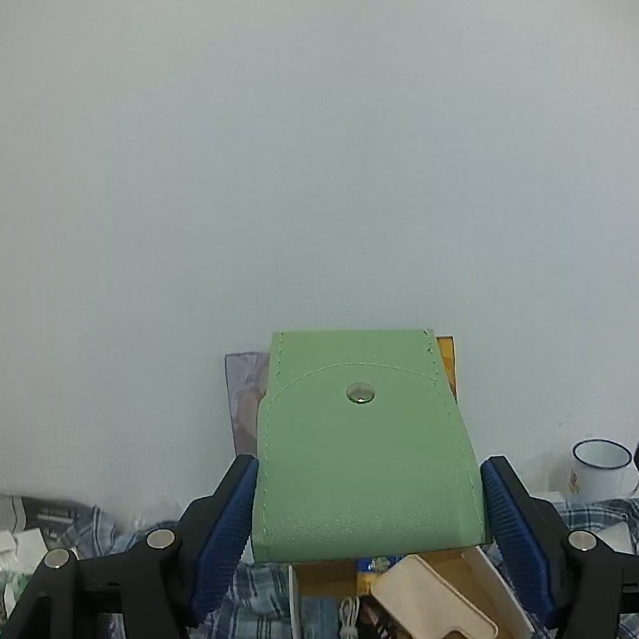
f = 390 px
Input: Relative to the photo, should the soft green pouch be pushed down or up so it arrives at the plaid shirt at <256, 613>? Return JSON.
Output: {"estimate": "down"}
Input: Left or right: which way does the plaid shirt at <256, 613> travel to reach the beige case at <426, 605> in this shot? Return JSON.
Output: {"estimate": "right"}
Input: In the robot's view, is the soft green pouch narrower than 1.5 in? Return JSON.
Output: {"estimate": false}
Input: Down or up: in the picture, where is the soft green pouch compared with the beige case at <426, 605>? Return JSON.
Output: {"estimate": "up"}
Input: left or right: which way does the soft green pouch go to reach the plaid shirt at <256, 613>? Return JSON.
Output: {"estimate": "left"}
